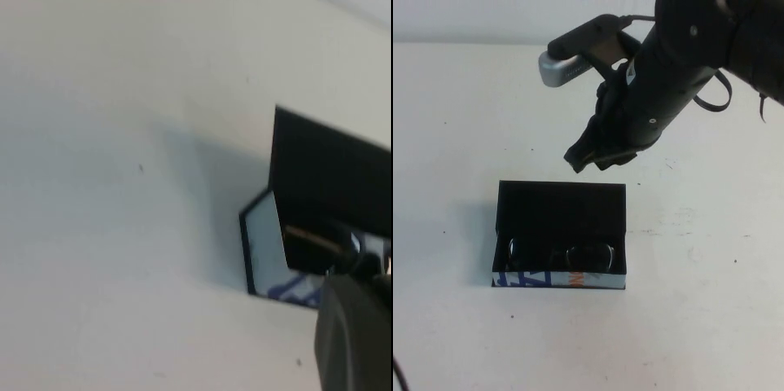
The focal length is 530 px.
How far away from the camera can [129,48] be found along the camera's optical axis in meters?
0.408

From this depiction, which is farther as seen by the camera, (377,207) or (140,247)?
(377,207)

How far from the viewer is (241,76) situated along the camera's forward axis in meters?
0.462

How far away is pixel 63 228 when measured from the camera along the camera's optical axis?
11.10 inches

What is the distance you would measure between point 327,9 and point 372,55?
0.254 ft

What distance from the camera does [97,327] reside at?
0.845ft

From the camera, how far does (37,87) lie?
335mm

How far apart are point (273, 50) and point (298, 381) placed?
1.074ft

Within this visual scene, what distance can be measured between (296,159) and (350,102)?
21.0 cm

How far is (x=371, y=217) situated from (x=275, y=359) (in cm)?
12.3

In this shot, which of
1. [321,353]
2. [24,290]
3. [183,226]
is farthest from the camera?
[183,226]

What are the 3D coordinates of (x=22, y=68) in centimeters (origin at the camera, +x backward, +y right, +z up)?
(-34.0, -11.2, 8.3)

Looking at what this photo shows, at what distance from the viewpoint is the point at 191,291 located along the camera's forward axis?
0.980 ft

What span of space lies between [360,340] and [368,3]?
647 millimetres

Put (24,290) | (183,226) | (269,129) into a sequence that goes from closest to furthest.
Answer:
(24,290) → (183,226) → (269,129)

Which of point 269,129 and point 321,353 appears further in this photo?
point 269,129

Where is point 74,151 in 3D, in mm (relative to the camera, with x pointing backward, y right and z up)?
(-318, -74, 27)

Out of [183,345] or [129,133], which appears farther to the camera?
[129,133]

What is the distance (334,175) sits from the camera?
0.361 metres

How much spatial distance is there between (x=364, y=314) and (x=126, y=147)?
0.874 feet

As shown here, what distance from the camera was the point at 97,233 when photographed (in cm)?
29.1

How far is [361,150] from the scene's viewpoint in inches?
15.29

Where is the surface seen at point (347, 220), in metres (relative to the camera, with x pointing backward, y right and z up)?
(-0.351, 0.098, -0.017)
